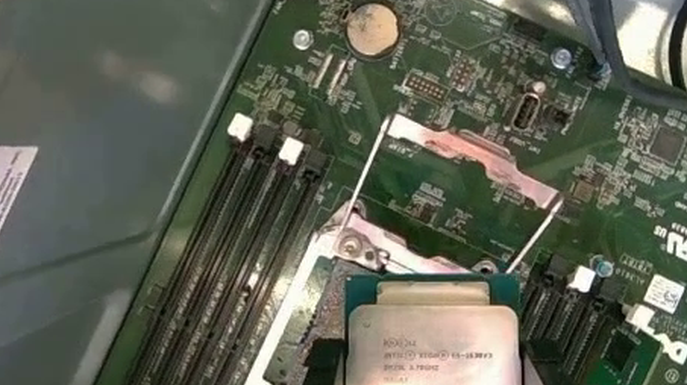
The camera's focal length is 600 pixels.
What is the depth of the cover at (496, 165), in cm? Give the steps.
Real size: about 6.9 cm
Edge pixels: (395, 117), (557, 194)
Size in the image = sqrt((557 - 395)^2 + (194 - 117)^2) = 179 px
Depth = focal length * real size / size in the image = 600 * 6.9 / 179 = 23.1 cm
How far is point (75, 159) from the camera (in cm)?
15.0
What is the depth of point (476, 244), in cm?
23.2
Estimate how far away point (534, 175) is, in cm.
23.3
